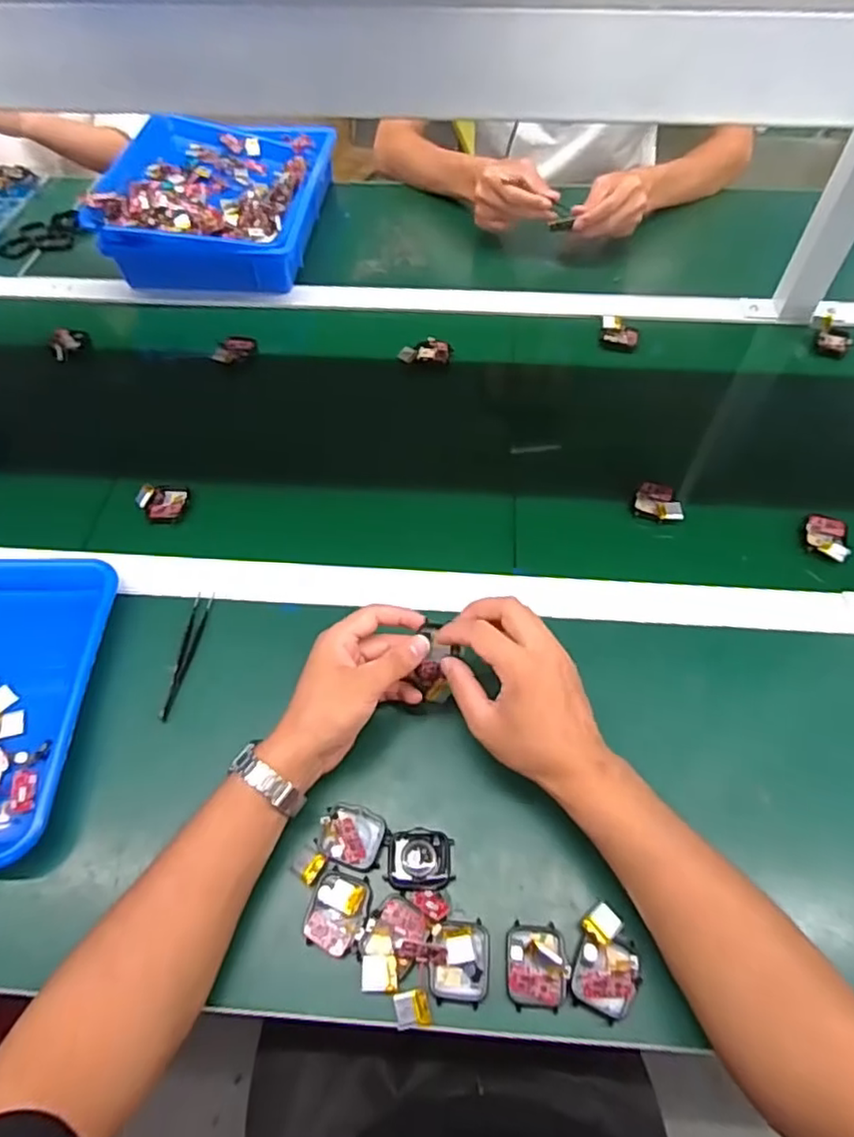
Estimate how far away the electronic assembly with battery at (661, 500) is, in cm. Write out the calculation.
Edge pixels: (631, 506), (682, 506)
Physical size ≈ 5.0 cm
Size in the image = 682 − 631 = 51 px
Focal length ≈ 630 px
Depth = focal length × physical size / size in the image = 630 × 5.0 / 51 = 61.8 cm
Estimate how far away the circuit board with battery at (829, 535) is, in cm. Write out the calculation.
Edge pixels: (809, 516), (845, 561)
Physical size ≈ 5.5 cm
Size in the image = √((845 − 809)² + (561 − 516)²) = 58 px
Depth = focal length × physical size / size in the image = 630 × 5.5 / 58 = 59.7 cm
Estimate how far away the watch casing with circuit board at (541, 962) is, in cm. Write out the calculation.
Edge pixels: (537, 926), (537, 1008)
Physical size ≈ 5.3 cm
Size in the image = 1008 − 926 = 82 px
Depth = focal length × physical size / size in the image = 630 × 5.3 / 82 = 40.7 cm
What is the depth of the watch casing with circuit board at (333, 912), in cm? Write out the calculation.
Edge pixels: (352, 874), (323, 952)
Physical size ≈ 5.6 cm
Size in the image = √((352 − 323)² + (952 − 874)²) = 83 px
Depth = focal length × physical size / size in the image = 630 × 5.6 / 83 = 42.5 cm
